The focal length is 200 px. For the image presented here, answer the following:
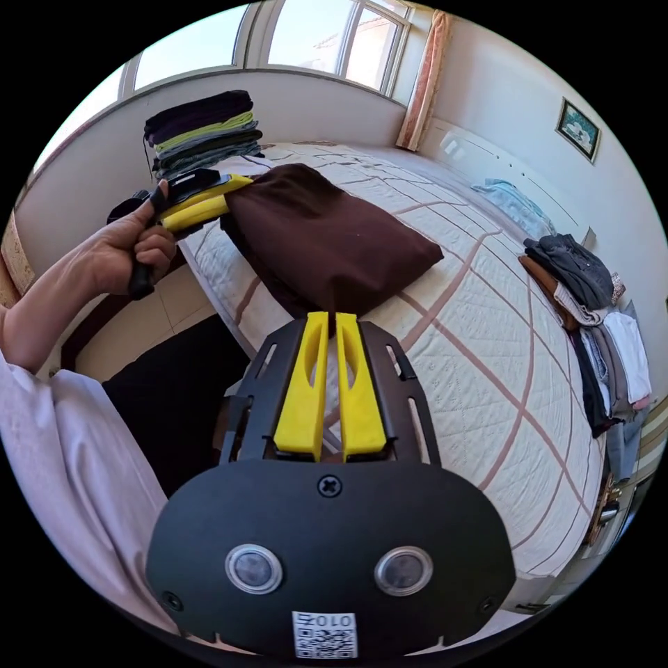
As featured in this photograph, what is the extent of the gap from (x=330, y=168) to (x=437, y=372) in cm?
68.2

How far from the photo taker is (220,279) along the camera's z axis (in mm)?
272

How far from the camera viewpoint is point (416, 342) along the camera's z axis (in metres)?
0.206

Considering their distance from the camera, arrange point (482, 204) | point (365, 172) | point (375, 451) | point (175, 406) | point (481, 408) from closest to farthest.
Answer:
point (375, 451)
point (481, 408)
point (175, 406)
point (365, 172)
point (482, 204)

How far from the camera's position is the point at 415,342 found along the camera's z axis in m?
0.206

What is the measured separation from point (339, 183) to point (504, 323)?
50.2cm

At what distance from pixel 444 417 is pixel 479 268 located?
0.328 metres

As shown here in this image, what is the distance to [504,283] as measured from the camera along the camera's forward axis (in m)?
0.321

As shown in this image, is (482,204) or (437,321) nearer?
(437,321)

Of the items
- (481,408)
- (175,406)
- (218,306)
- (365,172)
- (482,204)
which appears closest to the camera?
(481,408)

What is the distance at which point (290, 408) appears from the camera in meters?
0.071

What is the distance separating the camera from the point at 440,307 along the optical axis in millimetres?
237

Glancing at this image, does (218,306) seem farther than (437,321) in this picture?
Yes

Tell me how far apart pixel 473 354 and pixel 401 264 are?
0.479 ft

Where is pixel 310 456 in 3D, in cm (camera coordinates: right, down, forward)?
(-0.8, 4.0, 6.0)

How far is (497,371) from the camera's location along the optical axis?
205 mm

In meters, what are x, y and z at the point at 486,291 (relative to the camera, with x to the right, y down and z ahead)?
(0.274, -0.088, 0.284)

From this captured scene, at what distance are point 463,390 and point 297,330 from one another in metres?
0.197

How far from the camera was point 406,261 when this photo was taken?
8.99 inches

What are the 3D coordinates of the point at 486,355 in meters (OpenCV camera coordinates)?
(0.202, 0.021, 0.213)

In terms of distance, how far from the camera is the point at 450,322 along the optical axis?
0.228m

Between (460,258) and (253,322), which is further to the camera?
(460,258)

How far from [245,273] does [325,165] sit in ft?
1.915
